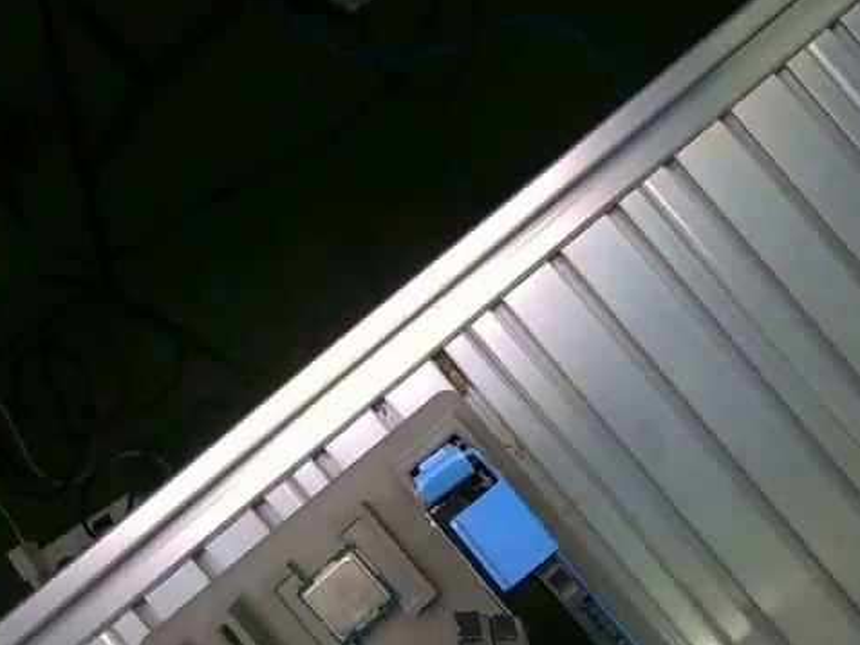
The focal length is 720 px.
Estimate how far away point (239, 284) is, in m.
1.209
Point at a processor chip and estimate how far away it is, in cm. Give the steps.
Location: (347, 597)
Opposite edges: (323, 568), (369, 623)
Size in the image = √((369 - 323)² + (623 - 568)²) = 72 px
True size ≈ 3.5 cm
Distance = focal length · true size / size in the image = 720 · 3.5 / 72 = 35.0 cm
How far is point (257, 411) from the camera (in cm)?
36.7
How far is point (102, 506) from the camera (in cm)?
119.5
